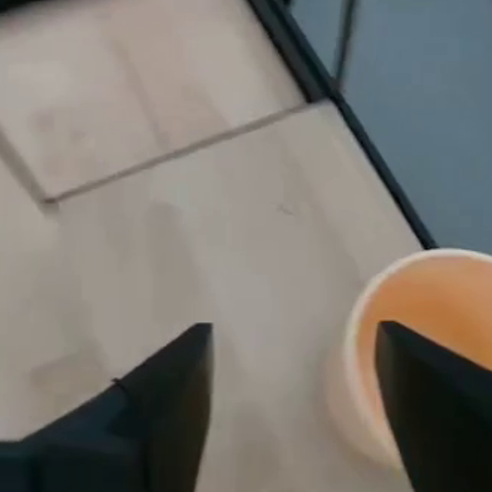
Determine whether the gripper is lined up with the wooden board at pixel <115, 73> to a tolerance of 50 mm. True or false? False
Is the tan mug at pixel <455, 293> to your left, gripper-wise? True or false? False
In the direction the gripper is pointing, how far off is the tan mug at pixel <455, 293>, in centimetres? 8.6 cm
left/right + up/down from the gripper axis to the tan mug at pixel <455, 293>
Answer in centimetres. Right 7.6 cm; down 2.8 cm
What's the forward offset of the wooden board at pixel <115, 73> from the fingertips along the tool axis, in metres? 0.323 m
